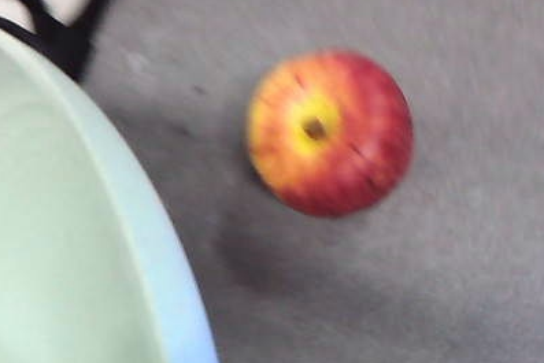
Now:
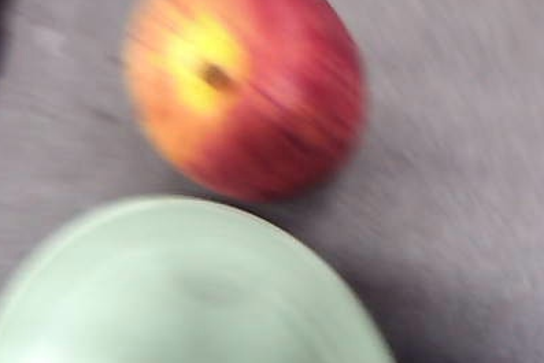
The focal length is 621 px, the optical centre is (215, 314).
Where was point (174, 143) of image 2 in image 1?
[277, 173]
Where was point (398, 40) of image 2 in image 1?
[431, 108]
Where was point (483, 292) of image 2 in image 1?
[480, 297]
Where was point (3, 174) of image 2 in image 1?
hidden
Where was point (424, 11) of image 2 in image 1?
[452, 90]
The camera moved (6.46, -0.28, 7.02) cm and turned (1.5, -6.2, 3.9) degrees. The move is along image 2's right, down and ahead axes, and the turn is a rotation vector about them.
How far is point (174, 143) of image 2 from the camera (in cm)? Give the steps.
In image 1: (277, 173)
Lens distortion: small
Without the rotation = (277, 173) rotated by (-1.5, 6.2, -3.9) degrees = (336, 182)
Disparity in x = 336 − 174 = 162 px
Pixels from centre = 336 − 215 = 121 px
Depth = (focal length × move right − pixels from centre × move ahead) / disparity = (621 × 6.46 − 121 × 7.02) / 162 = (4011.66 − 849.42) / 162 = 3162.24 / 162 = 19.5 cm
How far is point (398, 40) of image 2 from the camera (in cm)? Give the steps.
In image 1: (431, 108)
Lens distortion: small
Without the rotation = (431, 108) rotated by (-1.5, 6.2, -3.9) degrees = (492, 100)
Disparity in x = 492 − 398 = 94 px
Pixels from centre = 492 − 215 = 277 px
Depth = (focal length × move right − pixels from centre × move ahead) / disparity = (621 × 6.46 − 277 × 7.02) / 94 = (4011.66 − 1944.54) / 94 = 2067.12 / 94 = 22.0 cm
